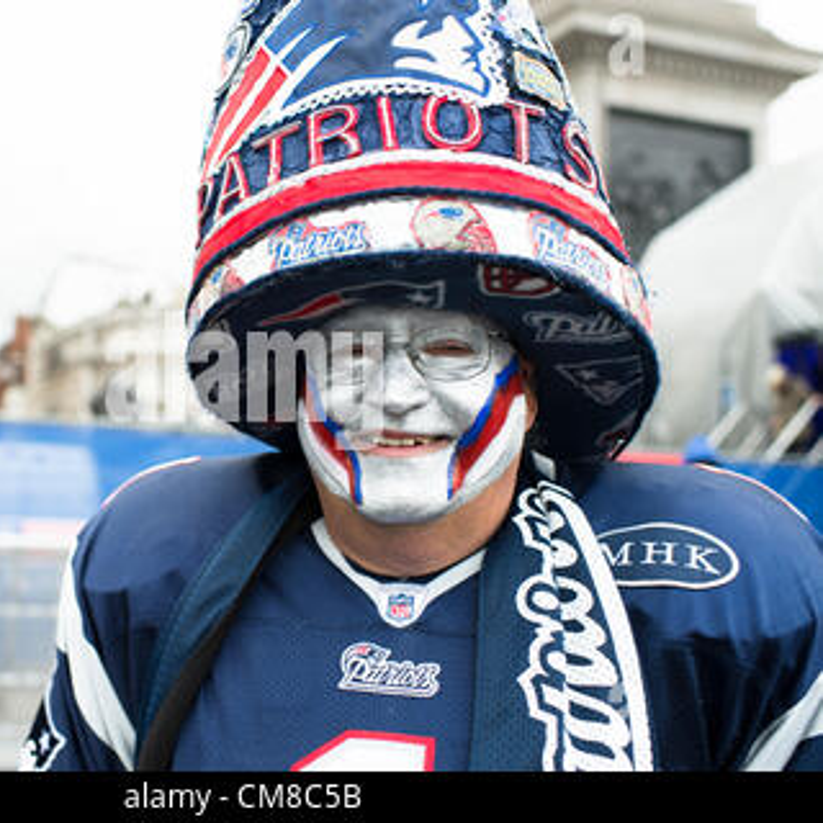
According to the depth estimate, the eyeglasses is 4.3 ft from the camera.
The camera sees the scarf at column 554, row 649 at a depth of 4.0 ft.
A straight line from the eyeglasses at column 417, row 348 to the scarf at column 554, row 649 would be 0.9 ft long.
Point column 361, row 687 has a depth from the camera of 4.2 ft.
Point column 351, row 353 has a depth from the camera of 4.4 ft.
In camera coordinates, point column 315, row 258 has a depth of 4.0 ft.
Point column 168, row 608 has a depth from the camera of 4.4 ft.
